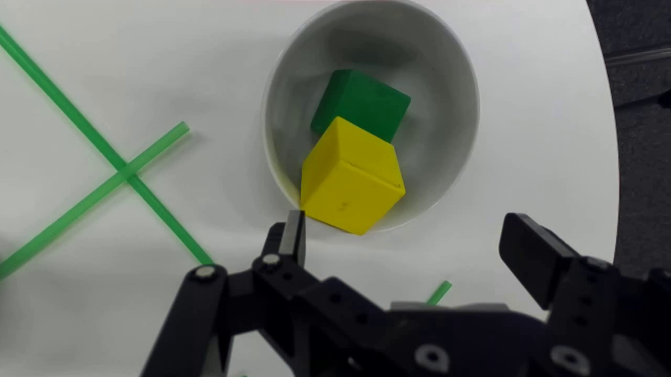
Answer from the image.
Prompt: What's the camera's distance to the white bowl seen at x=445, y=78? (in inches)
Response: 10.3

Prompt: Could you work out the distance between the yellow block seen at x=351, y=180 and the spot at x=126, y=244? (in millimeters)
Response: 202

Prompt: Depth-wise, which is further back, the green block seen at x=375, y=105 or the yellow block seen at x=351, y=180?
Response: green block

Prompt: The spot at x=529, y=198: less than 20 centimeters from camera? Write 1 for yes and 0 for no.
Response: 0

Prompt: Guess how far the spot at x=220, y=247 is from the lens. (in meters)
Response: 0.314

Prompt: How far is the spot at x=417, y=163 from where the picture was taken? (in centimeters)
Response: 30.3

